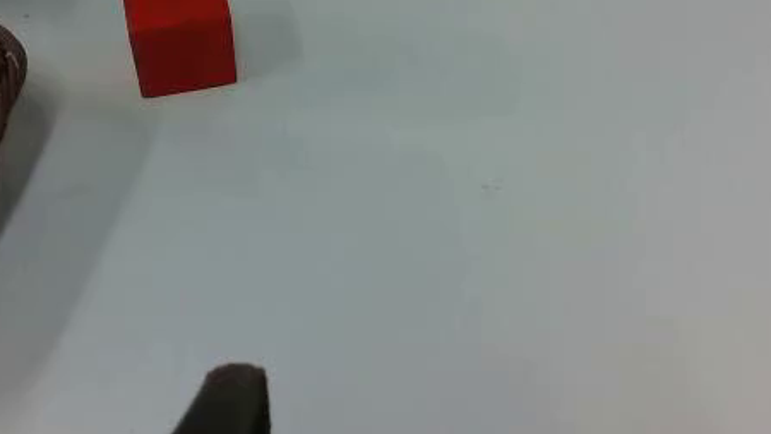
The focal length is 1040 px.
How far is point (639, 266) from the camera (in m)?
0.454
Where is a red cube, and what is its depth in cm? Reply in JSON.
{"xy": [180, 23], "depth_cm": 49.5}
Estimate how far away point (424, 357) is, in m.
0.428
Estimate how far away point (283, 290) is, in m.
0.450
